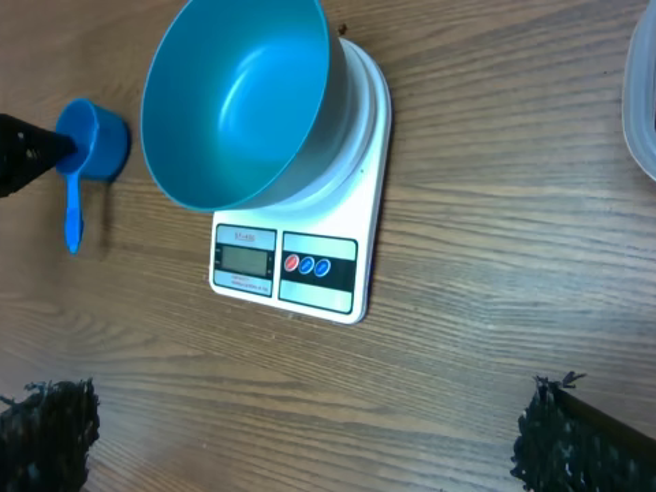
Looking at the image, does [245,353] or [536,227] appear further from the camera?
[245,353]

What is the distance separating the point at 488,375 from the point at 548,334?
0.147 ft

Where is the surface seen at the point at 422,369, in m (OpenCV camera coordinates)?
(0.065, 0.085, 0.307)

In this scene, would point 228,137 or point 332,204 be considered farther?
point 228,137

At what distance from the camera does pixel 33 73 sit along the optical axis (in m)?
0.642

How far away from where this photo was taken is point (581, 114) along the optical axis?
0.276 m

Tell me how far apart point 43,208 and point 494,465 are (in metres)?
0.607

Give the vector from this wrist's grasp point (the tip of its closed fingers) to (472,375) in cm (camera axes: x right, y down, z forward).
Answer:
(9.7, 5.0, 19.6)

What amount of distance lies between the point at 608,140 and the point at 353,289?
0.605ft

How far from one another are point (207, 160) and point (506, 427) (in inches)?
11.30

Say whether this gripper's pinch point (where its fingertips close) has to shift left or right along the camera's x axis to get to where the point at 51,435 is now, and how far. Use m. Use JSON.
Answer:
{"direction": "left", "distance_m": 0.046}

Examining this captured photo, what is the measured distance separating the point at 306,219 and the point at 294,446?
0.180 metres

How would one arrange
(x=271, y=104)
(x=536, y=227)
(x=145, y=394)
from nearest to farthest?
(x=536, y=227)
(x=271, y=104)
(x=145, y=394)

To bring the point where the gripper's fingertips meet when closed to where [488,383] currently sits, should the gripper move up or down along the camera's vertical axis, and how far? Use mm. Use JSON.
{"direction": "down", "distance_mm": 53}

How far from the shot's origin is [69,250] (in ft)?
1.776

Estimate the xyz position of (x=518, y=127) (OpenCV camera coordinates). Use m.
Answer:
(0.125, -0.078, 0.293)

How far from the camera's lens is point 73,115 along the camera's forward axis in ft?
1.617

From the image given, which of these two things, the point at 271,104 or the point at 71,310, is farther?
the point at 71,310

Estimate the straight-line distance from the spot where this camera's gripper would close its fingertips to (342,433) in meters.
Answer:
0.260

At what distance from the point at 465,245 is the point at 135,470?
39.0 centimetres

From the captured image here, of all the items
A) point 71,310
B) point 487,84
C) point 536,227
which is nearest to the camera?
point 536,227

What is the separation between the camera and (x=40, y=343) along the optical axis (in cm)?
55.2

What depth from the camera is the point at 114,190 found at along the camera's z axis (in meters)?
0.507

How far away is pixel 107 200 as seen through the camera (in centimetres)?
51.3

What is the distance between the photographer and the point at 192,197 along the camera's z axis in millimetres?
313

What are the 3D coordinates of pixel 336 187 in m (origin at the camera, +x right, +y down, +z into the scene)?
(0.006, -0.042, 0.323)

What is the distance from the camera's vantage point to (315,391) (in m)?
0.347
